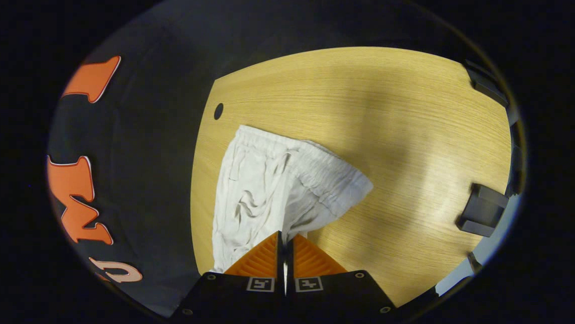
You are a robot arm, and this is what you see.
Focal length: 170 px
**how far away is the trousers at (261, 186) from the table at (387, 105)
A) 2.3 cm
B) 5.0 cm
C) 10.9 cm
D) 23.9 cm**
D

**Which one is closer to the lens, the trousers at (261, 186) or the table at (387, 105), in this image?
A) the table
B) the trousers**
A

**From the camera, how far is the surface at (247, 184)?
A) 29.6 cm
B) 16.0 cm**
A

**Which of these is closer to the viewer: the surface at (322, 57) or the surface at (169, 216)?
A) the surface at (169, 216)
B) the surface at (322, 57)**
B

